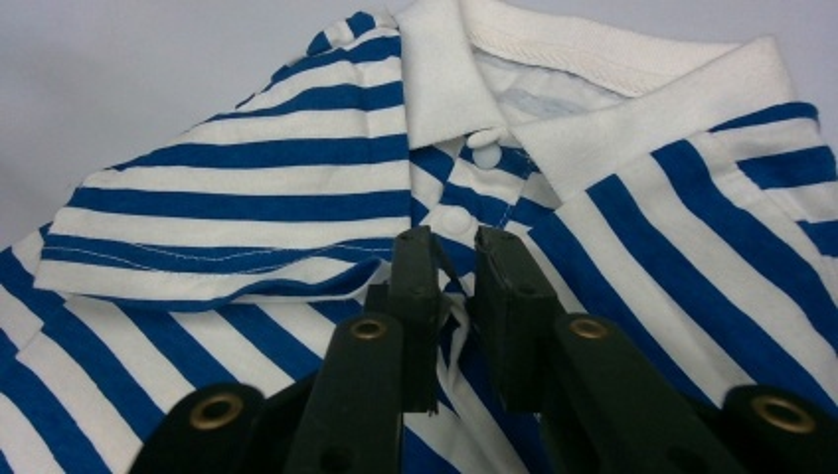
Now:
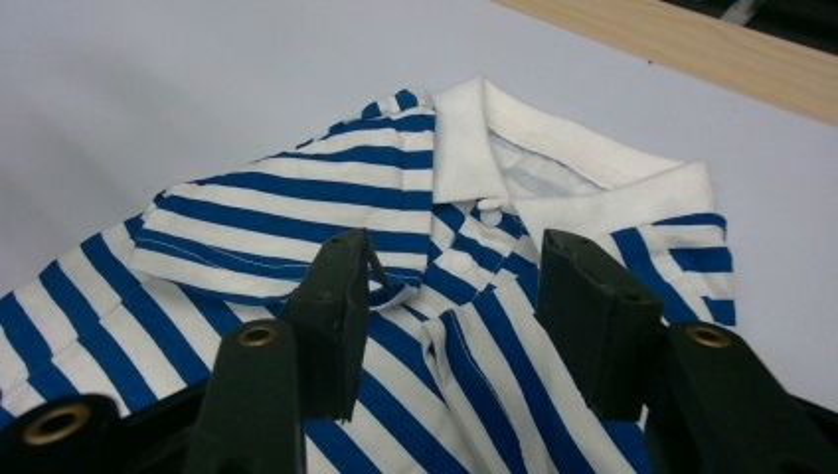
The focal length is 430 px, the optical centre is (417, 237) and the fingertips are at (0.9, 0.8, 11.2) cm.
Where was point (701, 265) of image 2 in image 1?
[788, 178]
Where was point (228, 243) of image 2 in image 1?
[159, 238]
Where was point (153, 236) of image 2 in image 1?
[62, 242]
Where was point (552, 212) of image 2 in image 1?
[567, 136]
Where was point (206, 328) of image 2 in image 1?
[147, 348]
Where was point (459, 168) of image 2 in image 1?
[438, 100]
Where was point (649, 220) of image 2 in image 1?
[702, 127]
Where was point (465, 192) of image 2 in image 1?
[449, 128]
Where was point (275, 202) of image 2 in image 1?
[212, 178]
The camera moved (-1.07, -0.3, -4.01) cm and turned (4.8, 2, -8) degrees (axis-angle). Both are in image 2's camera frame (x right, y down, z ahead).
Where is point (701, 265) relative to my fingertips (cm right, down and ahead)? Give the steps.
In image 1: (788, 178)
Lens distortion: small
Corrected for the turn = (788, 178) rotated by (-4.8, -2, 8) degrees = (764, 265)
Parallax in x = 764 - 701 = 63 px
Pixels from centre = 764 - 417 = 347 px
Depth = (focal length * move right - pixels from centre * move ahead) / parallax = (430 * (-1.07) - 347 * (-4.01)) / 63 = (-460.1 - (-1391.47)) / 63 = 931.37 / 63 = 14.8 cm
Right of the camera = (x - centre x) * depth / focal length = (701 - 417) * 14.8 / 430 = 9.8 cm
Down from the camera = (y - centre y) * depth / focal length = (265 - 237) * 14.8 / 430 = 1.0 cm
From the fingertips = (right, down, depth) - fingertips = (9.8, 1.0, 14.8) - (0.9, 0.8, 11.2) = (8.9, 0.2, 3.6) cm
Between the fingers? no
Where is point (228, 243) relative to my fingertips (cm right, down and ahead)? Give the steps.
In image 1: (159, 238)
Lens distortion: small
Corrected for the turn = (159, 238) rotated by (-4.8, -2, 8) degrees = (138, 237)
Parallax in x = 138 - 228 = -90 px
Pixels from centre = 138 - 417 = -279 px
Depth = (focal length * move right - pixels from centre * move ahead) / parallax = (430 * (-1.07) - (-279) * (-4.01)) / (-90) = (-460.1 - 1118.79) / (-90) = -1578.89 / (-90) = 17.5 cm
Right of the camera = (x - centre x) * depth / focal length = (228 - 417) * 17.5 / 430 = -7.7 cm
Down from the camera = (y - centre y) * depth / focal length = (243 - 237) * 17.5 / 430 = 0.2 cm
From the fingertips = (right, down, depth) - fingertips = (-7.7, 0.2, 17.5) - (0.9, 0.8, 11.2) = (-8.6, -0.6, 6.3) cm
Between the fingers? no
